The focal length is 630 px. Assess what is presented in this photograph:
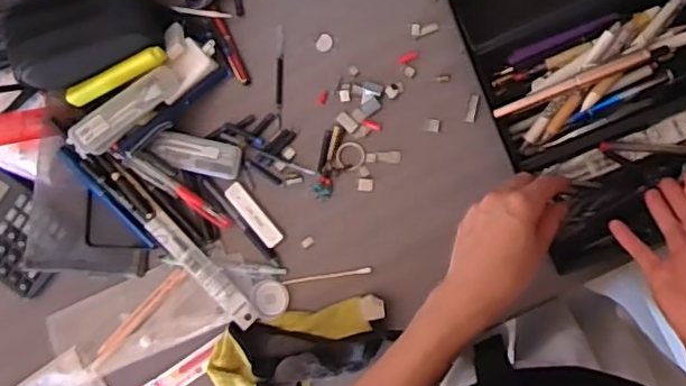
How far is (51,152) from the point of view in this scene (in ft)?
2.23

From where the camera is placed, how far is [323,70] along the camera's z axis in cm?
66.9

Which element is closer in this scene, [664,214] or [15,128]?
[664,214]

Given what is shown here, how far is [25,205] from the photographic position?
0.72 metres

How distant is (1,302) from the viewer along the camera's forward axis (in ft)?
2.40

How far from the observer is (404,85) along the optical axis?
0.65 meters

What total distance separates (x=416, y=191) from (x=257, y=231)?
172 millimetres

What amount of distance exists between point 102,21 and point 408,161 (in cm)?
33.8

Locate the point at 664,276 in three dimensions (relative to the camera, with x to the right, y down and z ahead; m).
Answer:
(0.239, 0.062, 0.455)

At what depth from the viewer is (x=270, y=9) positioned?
27.00 inches

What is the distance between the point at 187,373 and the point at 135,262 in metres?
0.13

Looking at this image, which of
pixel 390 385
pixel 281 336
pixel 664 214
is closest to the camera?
pixel 390 385

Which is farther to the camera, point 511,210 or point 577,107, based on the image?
point 577,107

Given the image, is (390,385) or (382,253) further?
(382,253)

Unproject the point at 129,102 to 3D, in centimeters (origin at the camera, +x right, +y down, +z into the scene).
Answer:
(-21.4, -9.1, 65.2)

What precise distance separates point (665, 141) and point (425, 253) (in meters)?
0.25

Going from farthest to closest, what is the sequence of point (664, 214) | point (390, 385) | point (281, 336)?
point (281, 336) > point (664, 214) > point (390, 385)

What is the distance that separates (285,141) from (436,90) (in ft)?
0.55

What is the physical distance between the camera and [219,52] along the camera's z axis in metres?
0.69

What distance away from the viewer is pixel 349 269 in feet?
2.15

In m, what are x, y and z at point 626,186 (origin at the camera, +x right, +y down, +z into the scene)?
(0.250, -0.005, 0.541)

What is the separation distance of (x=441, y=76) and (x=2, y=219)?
0.51 m

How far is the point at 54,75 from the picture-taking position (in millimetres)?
641
